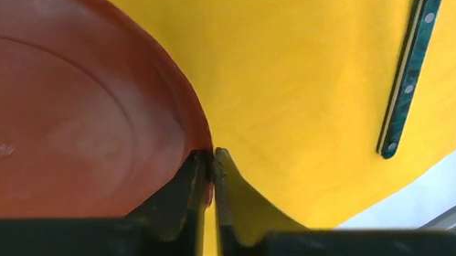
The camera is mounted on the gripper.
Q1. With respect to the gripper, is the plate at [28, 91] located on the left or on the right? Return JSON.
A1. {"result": "left"}

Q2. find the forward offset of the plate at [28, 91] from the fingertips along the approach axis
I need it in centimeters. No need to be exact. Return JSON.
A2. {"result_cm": 2}

